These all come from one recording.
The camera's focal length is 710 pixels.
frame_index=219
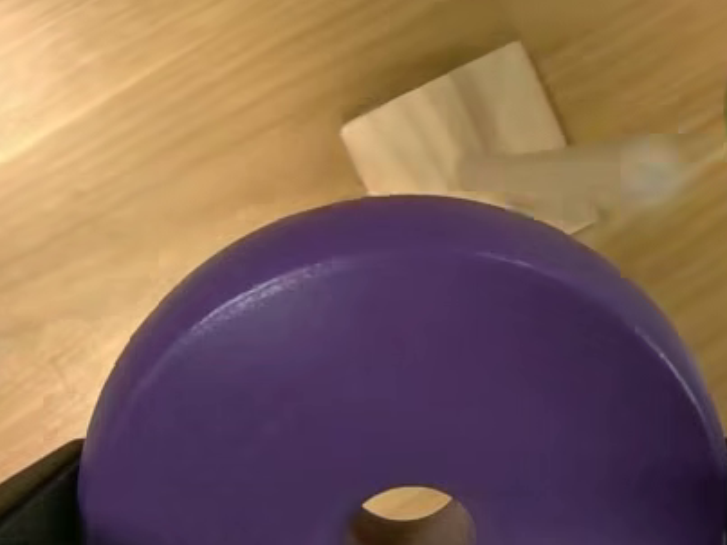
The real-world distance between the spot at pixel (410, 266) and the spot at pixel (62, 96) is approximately 27.5 centimetres.
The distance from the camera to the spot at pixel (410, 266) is 6.9 centimetres.
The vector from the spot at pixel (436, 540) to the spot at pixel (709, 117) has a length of 28.7 centimetres.
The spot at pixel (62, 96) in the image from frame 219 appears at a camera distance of 29.9 centimetres.
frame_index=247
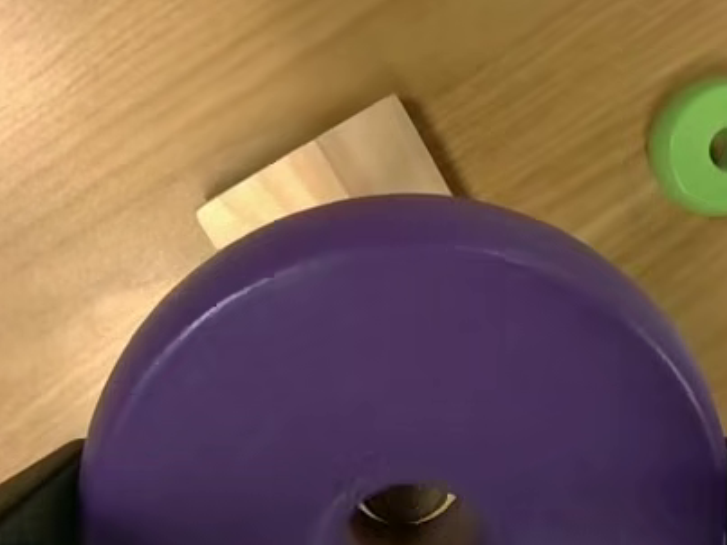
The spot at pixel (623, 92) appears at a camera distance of 27.3 centimetres.
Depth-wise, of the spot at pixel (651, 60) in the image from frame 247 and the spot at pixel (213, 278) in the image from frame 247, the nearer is the spot at pixel (213, 278) in the image from frame 247.
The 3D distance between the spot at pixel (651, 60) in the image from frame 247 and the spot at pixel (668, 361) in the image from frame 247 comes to 23.5 centimetres.
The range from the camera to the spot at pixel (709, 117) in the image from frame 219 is 31.3 centimetres.
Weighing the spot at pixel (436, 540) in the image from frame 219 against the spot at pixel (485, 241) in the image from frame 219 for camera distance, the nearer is the spot at pixel (485, 241) in the image from frame 219.
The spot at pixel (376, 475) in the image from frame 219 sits 7.5 centimetres from the camera.
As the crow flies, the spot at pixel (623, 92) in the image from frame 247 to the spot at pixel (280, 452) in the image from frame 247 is 24.6 centimetres.
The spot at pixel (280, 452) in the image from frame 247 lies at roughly 7.3 centimetres from the camera.
